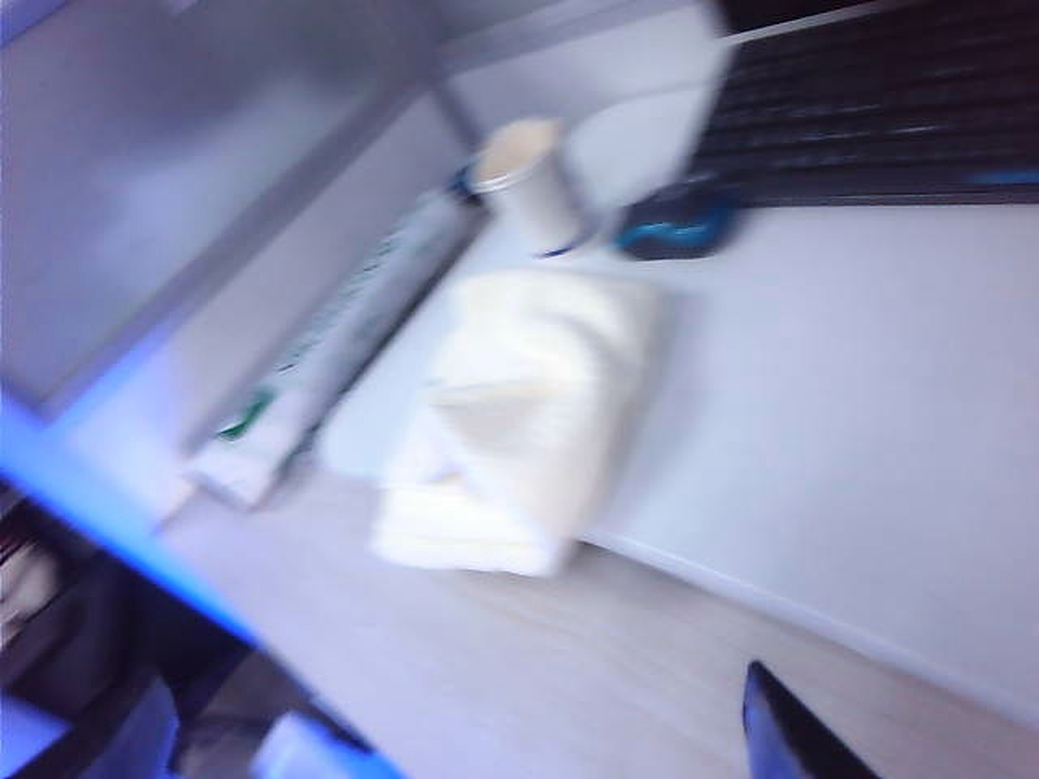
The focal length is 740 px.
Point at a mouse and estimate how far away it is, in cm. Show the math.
Position in the image: (684, 219)
Endpoints: (622, 220), (731, 220)
Apparent span = 731 - 622 = 109 px
Physical span ~ 7.6 cm
Distance from the camera = focal length * physical span / apparent span = 740 * 7.6 / 109 = 51.6 cm
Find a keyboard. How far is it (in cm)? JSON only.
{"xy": [906, 104], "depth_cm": 44.2}
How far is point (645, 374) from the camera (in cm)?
44.4
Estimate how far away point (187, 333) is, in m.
0.732
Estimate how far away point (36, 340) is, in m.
0.638
